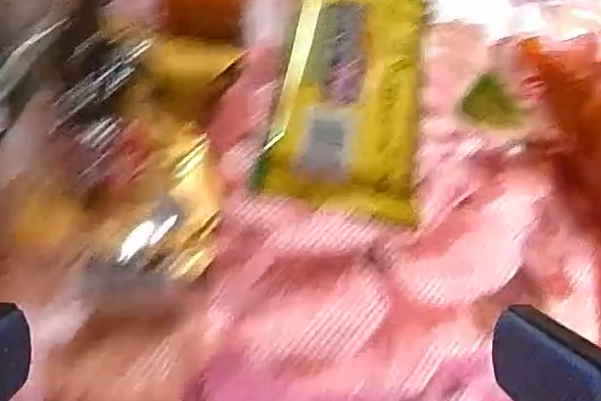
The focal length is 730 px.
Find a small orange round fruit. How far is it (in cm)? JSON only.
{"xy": [206, 0], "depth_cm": 27.6}
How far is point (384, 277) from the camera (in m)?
0.226
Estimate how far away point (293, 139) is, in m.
0.254
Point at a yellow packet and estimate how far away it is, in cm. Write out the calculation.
Location: (342, 141)
Endpoints: (282, 79), (419, 109)
Size in the image = √((419 - 282)² + (109 - 79)²) = 140 px
True size ≈ 5.2 cm
Distance = focal length × true size / size in the image = 730 × 5.2 / 140 = 27.1 cm
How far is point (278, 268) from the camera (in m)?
0.226
